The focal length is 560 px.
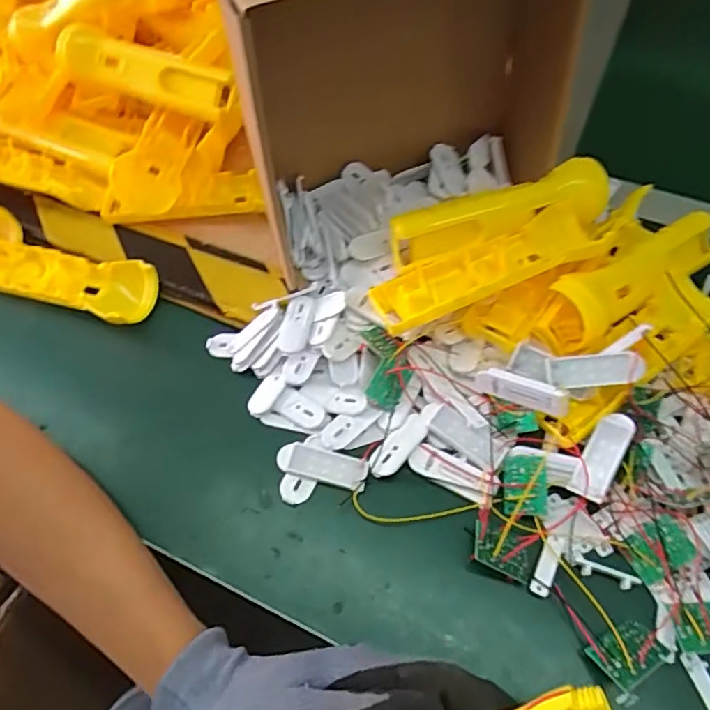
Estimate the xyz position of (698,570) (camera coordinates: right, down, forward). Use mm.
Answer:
(194, 122, 314)

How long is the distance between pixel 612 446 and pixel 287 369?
0.21 metres

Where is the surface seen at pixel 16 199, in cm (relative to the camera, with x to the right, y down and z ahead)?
(-30.3, -13.9, 49.7)

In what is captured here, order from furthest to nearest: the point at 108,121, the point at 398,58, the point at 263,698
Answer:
the point at 108,121 > the point at 398,58 > the point at 263,698

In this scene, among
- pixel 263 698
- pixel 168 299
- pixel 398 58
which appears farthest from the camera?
pixel 168 299

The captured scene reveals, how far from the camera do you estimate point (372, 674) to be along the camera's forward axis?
0.840 feet

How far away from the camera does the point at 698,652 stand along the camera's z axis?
0.29 m

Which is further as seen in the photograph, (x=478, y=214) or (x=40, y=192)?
(x=40, y=192)

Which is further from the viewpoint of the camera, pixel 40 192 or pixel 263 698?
pixel 40 192

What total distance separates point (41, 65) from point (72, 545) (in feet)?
1.40

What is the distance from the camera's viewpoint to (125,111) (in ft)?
1.66

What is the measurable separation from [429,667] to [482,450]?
0.14 m

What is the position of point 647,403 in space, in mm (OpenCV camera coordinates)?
(182, 30, 345)

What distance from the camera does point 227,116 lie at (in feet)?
1.48

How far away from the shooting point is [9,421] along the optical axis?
1.092 ft

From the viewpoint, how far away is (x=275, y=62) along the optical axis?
30.2 centimetres

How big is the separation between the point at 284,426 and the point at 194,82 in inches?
11.27

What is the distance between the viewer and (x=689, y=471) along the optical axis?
341mm

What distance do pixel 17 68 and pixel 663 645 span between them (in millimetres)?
649

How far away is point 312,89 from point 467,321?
175mm

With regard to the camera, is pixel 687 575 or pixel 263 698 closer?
pixel 263 698

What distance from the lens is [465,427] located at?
0.36 m

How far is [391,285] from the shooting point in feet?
1.23
